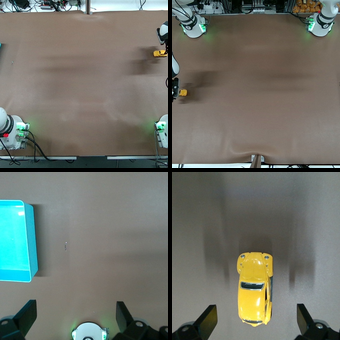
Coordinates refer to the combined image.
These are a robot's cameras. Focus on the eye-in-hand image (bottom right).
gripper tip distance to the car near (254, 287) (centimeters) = 3
